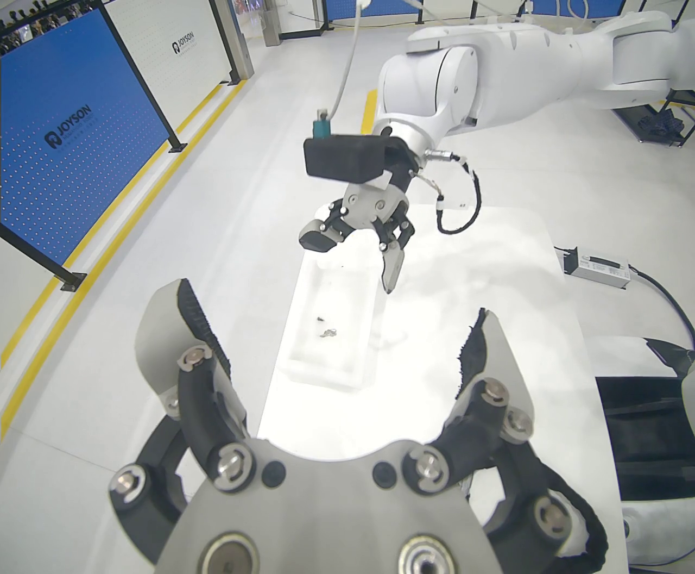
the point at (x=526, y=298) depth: 0.538 meters
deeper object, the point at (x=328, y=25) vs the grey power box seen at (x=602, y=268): the point at (x=328, y=25)
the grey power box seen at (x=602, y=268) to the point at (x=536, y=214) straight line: 0.934 meters
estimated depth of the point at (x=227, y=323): 1.321 meters
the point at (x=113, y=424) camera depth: 1.100 meters
